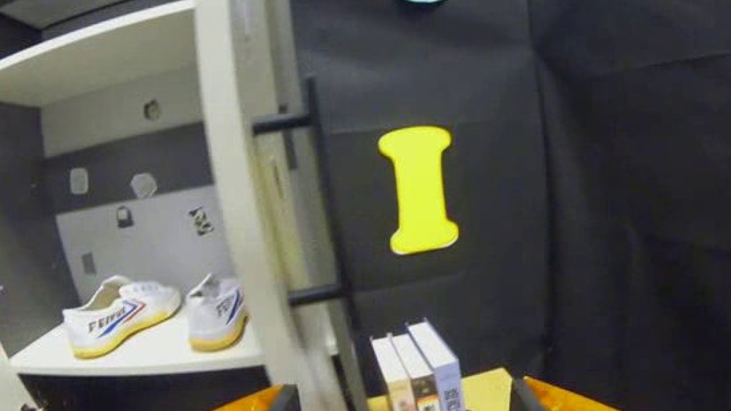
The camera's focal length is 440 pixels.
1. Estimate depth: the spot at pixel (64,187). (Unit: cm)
64.0 cm or so.
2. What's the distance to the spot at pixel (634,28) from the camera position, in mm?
657 mm from the camera.
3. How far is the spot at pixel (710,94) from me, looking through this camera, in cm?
It's 52.0 cm away.
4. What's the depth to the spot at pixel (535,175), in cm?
The depth is 101.4 cm.
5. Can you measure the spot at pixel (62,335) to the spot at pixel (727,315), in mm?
That's roughly 1125 mm.
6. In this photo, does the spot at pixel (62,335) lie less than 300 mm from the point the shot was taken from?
no
